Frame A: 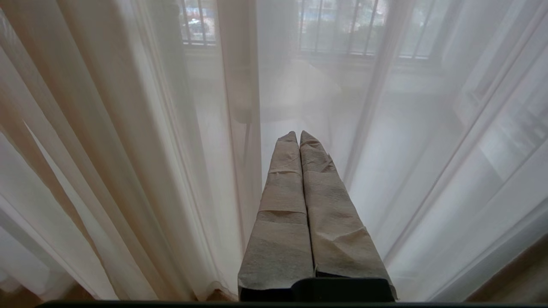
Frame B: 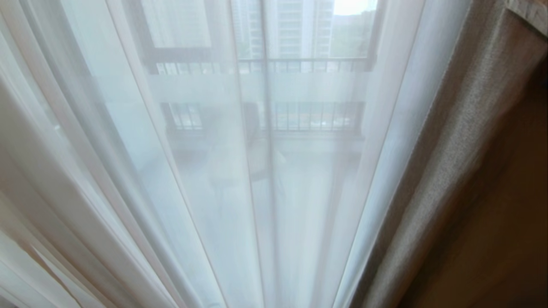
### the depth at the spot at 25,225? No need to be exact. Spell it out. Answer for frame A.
Fifty-two centimetres

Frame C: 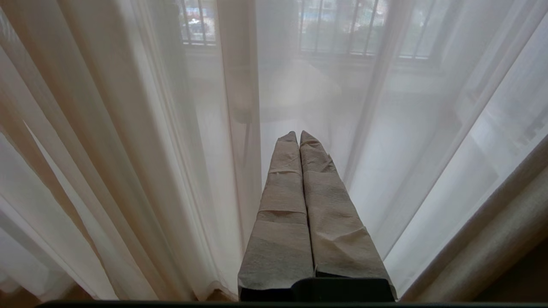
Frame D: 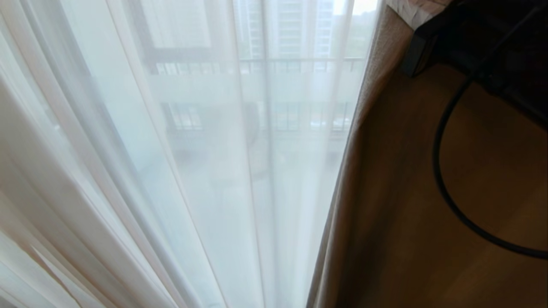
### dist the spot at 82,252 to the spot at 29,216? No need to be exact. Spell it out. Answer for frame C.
Fourteen centimetres

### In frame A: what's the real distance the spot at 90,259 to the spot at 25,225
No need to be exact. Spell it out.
Fifteen centimetres

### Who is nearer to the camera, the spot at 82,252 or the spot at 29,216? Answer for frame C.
The spot at 29,216

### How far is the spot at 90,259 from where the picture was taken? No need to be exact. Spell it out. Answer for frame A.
Sixty-two centimetres

